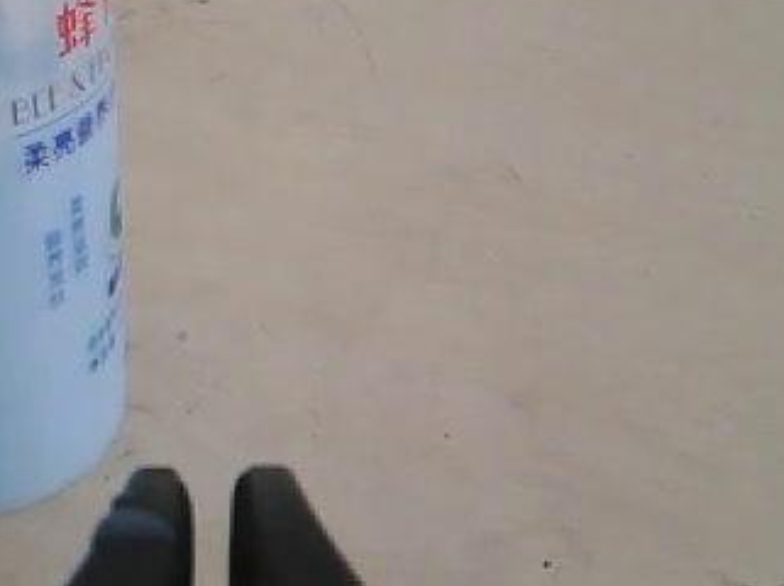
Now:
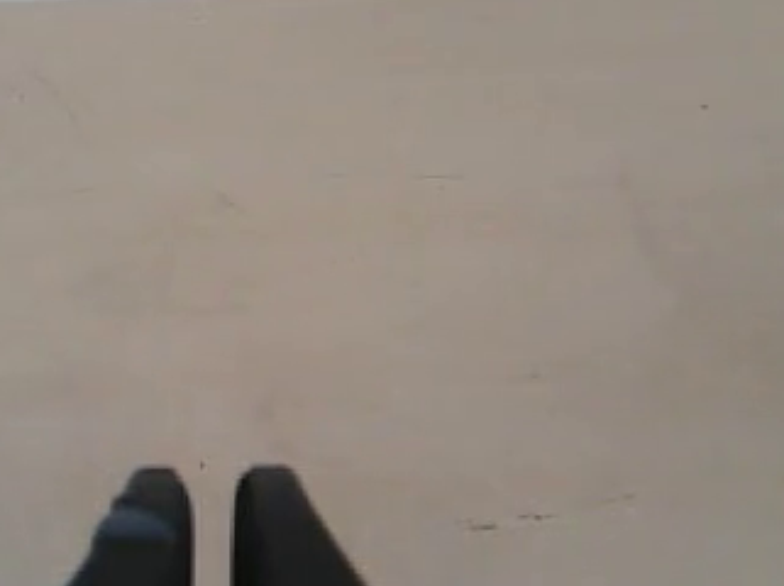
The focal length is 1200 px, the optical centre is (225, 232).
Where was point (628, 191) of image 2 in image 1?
out of view
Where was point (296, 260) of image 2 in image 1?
[580, 251]
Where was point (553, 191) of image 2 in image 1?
out of view
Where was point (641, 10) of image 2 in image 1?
out of view
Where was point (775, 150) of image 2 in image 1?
out of view
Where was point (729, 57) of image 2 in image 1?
out of view
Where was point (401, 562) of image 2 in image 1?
out of view
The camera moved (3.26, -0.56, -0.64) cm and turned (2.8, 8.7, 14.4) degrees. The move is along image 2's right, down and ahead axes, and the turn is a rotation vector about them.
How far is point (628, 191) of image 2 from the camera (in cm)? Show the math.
Match in image 1: out of view, so can't triangulate
Estimated depth ≈ 44.2 cm
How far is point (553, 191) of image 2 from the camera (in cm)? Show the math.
Match in image 1: out of view, so can't triangulate
Estimated depth ≈ 44.7 cm
